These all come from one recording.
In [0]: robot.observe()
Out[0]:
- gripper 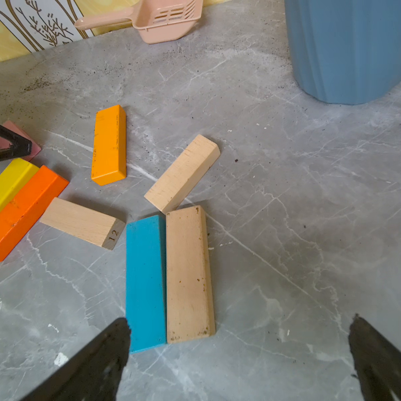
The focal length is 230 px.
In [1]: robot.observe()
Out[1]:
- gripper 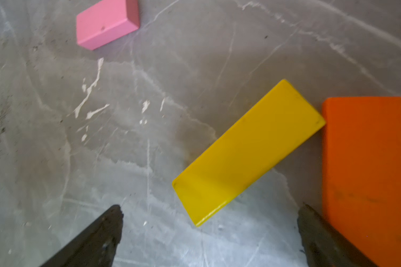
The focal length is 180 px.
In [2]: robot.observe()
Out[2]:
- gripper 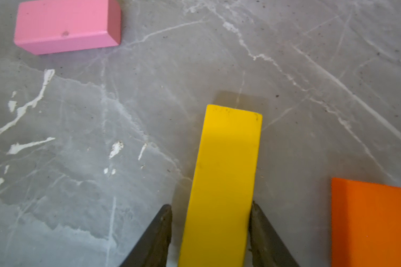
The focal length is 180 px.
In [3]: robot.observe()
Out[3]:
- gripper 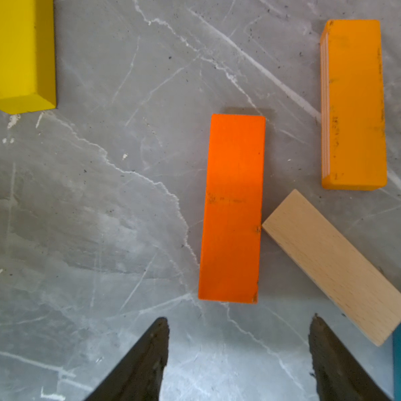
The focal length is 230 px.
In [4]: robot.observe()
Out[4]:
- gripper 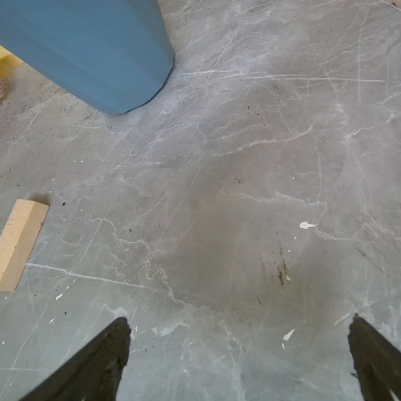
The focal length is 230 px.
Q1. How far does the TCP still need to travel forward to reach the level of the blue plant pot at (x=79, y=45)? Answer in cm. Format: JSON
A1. {"value_cm": 13.0}

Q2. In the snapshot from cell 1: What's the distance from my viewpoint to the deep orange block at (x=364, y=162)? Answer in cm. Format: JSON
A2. {"value_cm": 8.0}

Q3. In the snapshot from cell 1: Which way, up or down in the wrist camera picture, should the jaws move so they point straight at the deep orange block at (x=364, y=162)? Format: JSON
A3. {"value": "up"}

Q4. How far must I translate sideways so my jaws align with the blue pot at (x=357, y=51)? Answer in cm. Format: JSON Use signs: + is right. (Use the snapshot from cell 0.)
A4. {"right_cm": 8.8}

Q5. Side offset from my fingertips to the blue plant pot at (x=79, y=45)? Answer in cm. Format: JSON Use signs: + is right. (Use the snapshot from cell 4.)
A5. {"right_cm": -11.4}

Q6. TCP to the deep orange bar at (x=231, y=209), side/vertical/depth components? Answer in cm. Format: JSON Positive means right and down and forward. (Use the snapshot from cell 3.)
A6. {"right_cm": -0.2, "down_cm": -3.5, "forward_cm": 3.5}

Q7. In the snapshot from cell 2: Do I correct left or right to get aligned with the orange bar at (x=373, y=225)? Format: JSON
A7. {"value": "right"}

